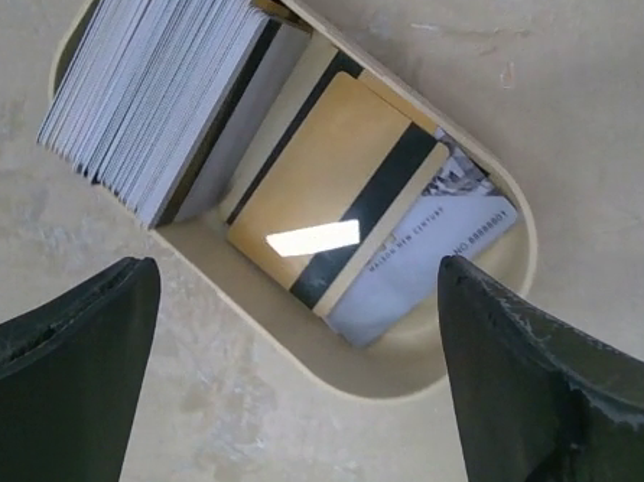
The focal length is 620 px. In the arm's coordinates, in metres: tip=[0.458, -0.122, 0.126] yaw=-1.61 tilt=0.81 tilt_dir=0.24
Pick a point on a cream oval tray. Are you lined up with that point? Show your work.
Cream oval tray: at (380, 373)
Where the gripper would land, going straight down: (377, 215)
Error right in the picture ≈ 0.003 m
Error up in the picture ≈ -0.059 m
Picture right, in the arm's axes = (cos(yaw), sin(yaw)) = (cos(-1.61), sin(-1.61)) = (-0.039, -0.999)
Picture up, in the arm's axes = (-sin(yaw), cos(yaw)) = (0.999, -0.039)
Move = error right × picture right + error up × picture up = 0.003 × (-0.039, -0.999) + (-0.059) × (0.999, -0.039) = (-0.059, -0.001) m
New position = tip + move = (0.458, -0.122) + (-0.059, -0.001) = (0.399, -0.123) m
Length of the move = √((-0.059)² + (-0.001)²) = 0.059 m
Lined up (within 0.02 m)? 0.059 ≥ 0.02, so no
